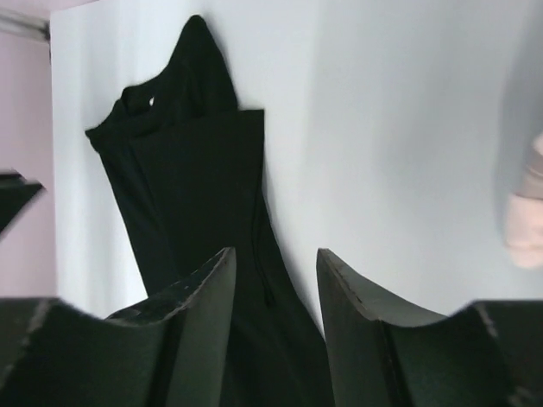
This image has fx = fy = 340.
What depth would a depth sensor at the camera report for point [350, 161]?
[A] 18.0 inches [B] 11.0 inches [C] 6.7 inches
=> B
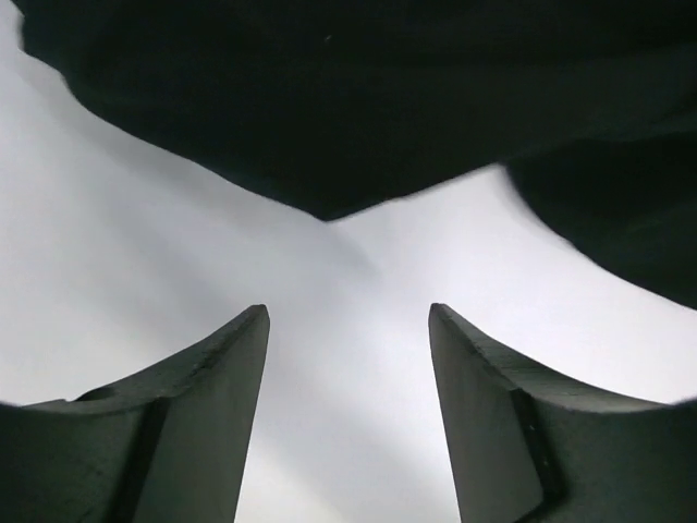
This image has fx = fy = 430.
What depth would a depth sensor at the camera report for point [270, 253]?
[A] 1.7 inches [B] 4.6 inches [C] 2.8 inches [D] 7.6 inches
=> D
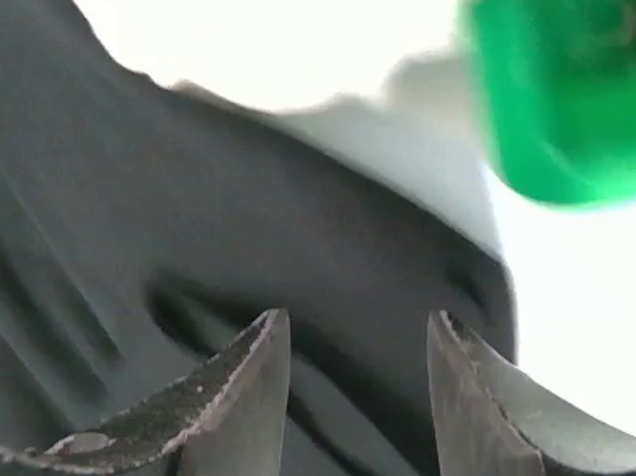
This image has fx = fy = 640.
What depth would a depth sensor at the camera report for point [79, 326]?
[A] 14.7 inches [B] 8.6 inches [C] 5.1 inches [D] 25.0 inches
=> B
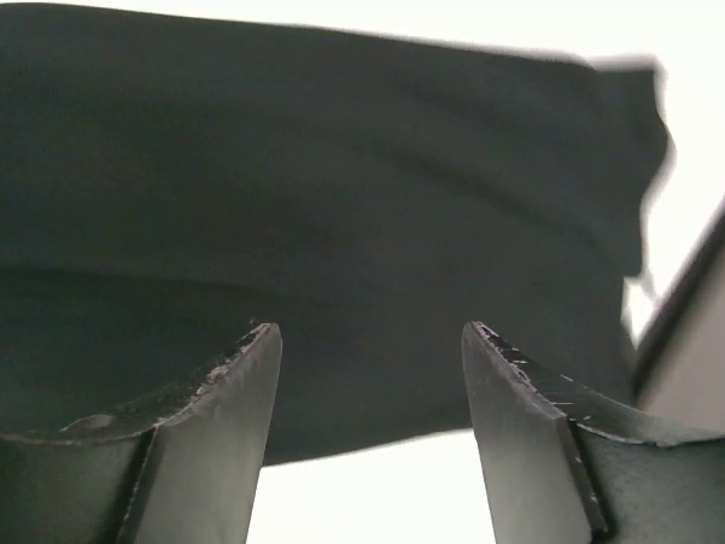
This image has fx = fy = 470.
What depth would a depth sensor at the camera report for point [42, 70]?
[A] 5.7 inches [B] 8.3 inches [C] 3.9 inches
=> B
